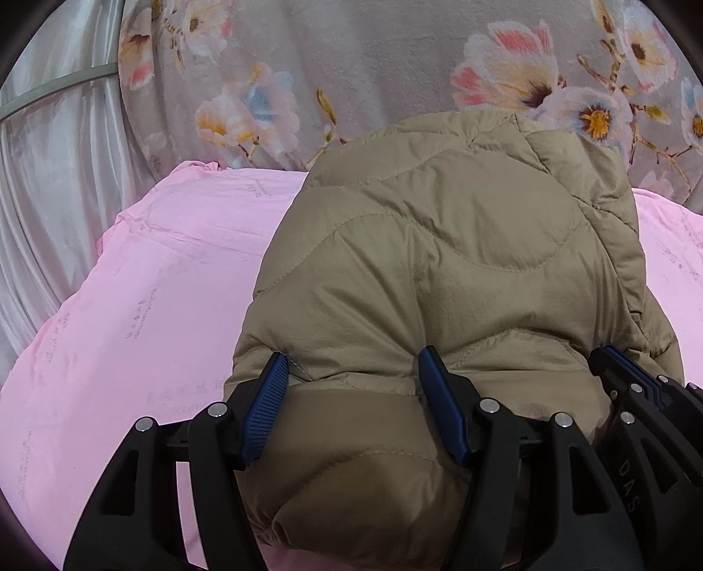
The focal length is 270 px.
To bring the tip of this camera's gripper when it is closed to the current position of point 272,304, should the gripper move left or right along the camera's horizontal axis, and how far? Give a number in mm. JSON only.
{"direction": "left", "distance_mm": 37}

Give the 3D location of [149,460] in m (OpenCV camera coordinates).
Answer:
(-0.052, 0.046, 0.044)

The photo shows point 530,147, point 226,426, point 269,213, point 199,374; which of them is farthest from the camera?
point 269,213

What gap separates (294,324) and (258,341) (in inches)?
0.86

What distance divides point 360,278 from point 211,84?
56.7 centimetres

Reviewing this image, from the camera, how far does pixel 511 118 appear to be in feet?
0.525

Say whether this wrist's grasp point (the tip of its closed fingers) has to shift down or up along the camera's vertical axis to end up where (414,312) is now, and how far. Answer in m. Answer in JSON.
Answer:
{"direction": "up", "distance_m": 0.022}

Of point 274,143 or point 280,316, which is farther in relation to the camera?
point 274,143

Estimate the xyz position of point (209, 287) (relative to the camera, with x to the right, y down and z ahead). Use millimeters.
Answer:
(-154, 3, 266)

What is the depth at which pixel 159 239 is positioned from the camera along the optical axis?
0.339m

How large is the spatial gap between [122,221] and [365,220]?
1.733ft

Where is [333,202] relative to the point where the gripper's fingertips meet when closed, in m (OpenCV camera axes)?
(-0.010, -0.080, 0.014)

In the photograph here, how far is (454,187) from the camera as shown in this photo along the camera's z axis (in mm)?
127

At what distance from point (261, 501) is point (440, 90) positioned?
1.564 feet

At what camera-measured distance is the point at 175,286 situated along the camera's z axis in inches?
10.79

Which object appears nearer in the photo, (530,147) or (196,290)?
(530,147)

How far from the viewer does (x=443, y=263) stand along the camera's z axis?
11.4 cm

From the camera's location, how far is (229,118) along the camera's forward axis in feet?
1.462

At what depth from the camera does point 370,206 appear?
136 millimetres

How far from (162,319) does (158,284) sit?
76 millimetres

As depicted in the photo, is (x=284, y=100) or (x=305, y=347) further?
(x=284, y=100)

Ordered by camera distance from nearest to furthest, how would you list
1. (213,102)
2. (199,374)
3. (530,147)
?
(530,147), (199,374), (213,102)

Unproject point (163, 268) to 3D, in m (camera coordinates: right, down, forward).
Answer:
(-0.254, -0.022, 0.303)

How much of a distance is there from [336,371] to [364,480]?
0.052 meters

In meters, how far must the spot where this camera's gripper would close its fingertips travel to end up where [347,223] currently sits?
0.065

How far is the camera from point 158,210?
38.2 centimetres

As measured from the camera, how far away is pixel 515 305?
0.331ft
